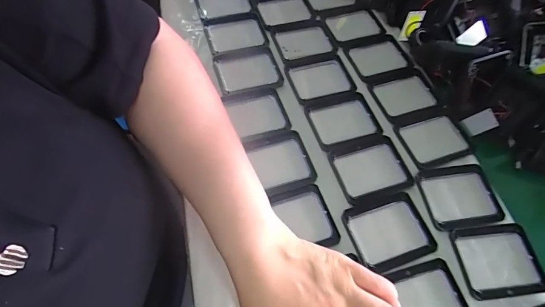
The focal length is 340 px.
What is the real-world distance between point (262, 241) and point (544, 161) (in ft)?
1.233

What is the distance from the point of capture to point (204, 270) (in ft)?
1.067

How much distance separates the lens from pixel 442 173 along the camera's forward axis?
38.1cm

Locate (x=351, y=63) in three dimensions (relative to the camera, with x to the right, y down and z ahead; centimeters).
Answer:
(10.5, -12.0, 45.5)

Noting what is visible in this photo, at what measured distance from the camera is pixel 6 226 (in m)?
0.174

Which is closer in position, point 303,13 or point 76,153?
point 76,153

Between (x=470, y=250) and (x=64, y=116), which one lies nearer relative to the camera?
(x=64, y=116)

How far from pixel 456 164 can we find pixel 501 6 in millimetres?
266

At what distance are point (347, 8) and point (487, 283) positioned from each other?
1.316 ft

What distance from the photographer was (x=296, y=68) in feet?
1.437

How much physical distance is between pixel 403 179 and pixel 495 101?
0.159 meters

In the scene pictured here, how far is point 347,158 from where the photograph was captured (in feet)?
1.242

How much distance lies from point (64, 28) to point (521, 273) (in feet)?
1.423

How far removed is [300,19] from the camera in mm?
504

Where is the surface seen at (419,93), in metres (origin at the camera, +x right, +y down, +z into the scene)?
(0.187, -0.076, 0.434)

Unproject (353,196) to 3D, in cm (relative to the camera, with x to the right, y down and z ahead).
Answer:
(8.5, 4.6, 35.9)

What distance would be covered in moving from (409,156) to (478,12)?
0.826ft

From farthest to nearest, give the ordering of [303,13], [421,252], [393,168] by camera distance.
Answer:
[303,13], [393,168], [421,252]

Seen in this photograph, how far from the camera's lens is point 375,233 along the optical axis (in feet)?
1.114

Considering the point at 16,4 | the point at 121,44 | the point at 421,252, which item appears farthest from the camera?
the point at 421,252

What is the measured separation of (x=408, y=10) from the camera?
47.4 centimetres

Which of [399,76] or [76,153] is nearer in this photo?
[76,153]

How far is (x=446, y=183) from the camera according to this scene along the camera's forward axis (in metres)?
0.376
